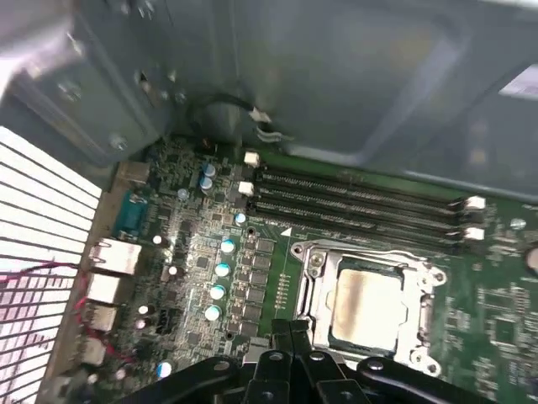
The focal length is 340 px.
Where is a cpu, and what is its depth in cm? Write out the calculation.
Pixel: (363, 305)
Edges: (363, 346), (375, 272)
Size in the image = sqrt((375 - 363)**2 + (346 - 272)**2) = 75 px
True size ~ 4.4 cm
Depth = focal length * true size / size in the image = 340 * 4.4 / 75 = 19.9 cm
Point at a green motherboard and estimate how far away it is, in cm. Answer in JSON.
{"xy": [496, 328], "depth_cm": 21.0}
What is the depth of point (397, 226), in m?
0.221
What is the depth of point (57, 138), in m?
0.139
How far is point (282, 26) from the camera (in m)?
0.126
